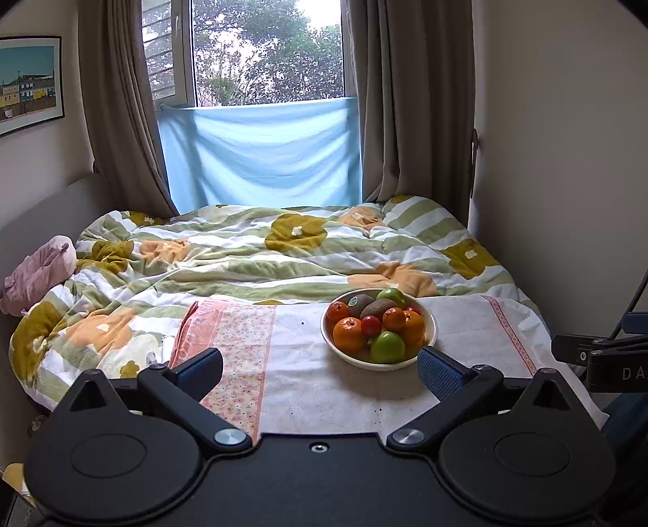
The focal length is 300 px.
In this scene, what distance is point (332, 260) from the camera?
1.052m

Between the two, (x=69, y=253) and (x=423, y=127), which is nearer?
(x=69, y=253)

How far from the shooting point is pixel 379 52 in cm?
106.5

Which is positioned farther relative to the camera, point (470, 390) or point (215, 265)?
point (215, 265)

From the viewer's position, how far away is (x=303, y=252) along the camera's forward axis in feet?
3.620

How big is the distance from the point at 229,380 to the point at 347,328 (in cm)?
20.4

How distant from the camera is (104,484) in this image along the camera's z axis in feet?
0.122

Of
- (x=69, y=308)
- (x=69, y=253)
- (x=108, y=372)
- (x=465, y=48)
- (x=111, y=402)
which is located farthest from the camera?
(x=465, y=48)

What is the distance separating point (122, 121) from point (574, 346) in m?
1.845

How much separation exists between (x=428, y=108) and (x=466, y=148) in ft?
1.012

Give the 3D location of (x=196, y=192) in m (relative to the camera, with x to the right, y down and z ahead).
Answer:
(-0.740, -0.533, 1.658)

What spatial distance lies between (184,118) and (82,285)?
1.095 meters

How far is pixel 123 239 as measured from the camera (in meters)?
1.198

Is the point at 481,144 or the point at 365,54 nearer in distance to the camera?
the point at 365,54

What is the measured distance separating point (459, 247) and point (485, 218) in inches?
17.07

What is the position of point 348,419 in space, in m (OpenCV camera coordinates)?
(0.040, 0.188, 0.381)

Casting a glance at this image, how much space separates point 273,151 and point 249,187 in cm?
24.8

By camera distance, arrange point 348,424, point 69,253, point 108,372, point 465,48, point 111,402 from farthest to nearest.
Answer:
point 465,48
point 69,253
point 108,372
point 348,424
point 111,402

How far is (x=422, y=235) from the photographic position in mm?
1226

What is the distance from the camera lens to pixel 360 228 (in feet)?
4.164

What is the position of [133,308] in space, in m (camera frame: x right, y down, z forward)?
(-0.639, 0.094, 0.898)

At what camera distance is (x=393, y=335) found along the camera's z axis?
438 millimetres

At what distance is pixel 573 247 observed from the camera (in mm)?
757
